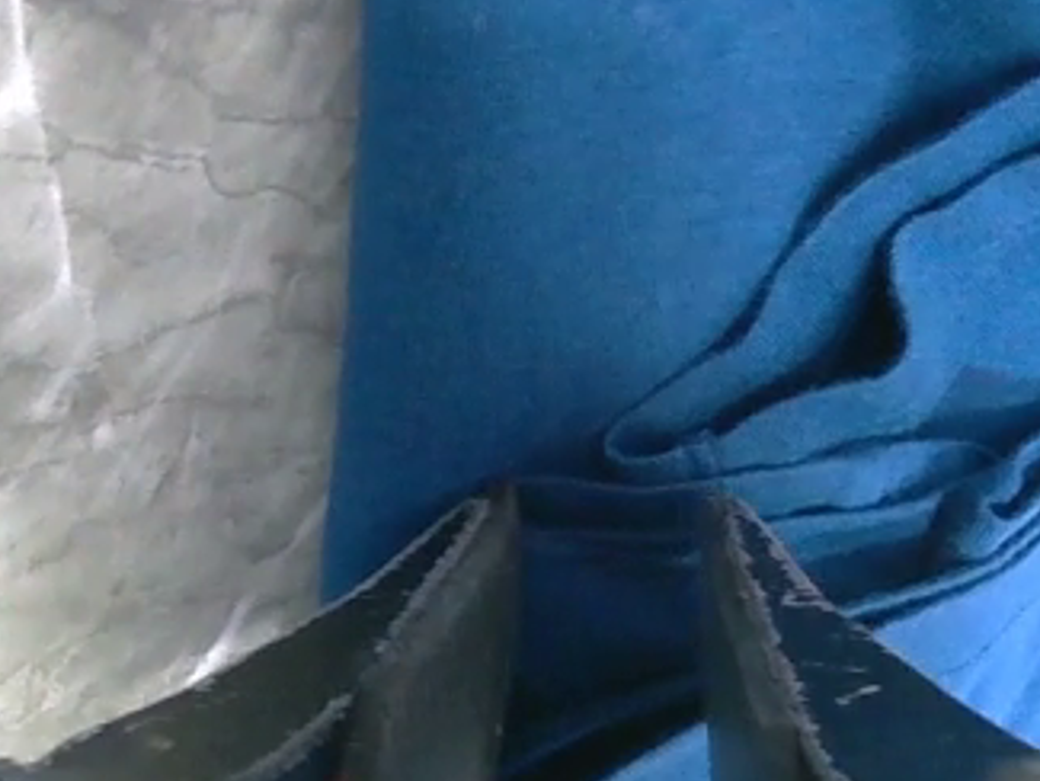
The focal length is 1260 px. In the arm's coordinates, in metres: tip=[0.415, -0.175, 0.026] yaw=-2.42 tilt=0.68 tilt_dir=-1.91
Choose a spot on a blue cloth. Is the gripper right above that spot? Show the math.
Blue cloth: at (900, 4)
Going straight down, the gripper lands at: (595, 515)
Error right in the image ≈ 0.040 m
Error up in the image ≈ 0.056 m
Image right, in the arm's axes = (cos(yaw), sin(yaw)) = (cos(-2.42), sin(-2.42)) = (-0.751, -0.661)
Image up, in the arm's axes = (-sin(yaw), cos(yaw)) = (0.661, -0.751)
Move = error right · image right + error up · image up = 0.040 · (-0.751, -0.661) + 0.056 · (0.661, -0.751) = (0.007, -0.068) m
Target = tip + move = (0.415, -0.175) + (0.007, -0.068) = (0.422, -0.243) m
Distance to move = √(0.007² + (-0.068)²) = 0.068 m
Lined up (within 0.02 m)? 0.068 ≥ 0.02, so no
